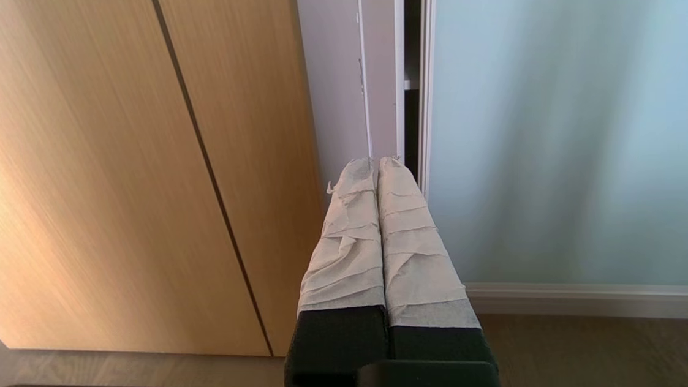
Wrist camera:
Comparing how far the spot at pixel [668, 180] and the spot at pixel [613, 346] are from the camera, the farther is the spot at pixel [613, 346].
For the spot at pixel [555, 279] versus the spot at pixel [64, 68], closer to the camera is the spot at pixel [64, 68].
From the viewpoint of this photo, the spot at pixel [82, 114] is 56 centimetres away.
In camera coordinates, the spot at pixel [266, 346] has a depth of 90 centimetres.
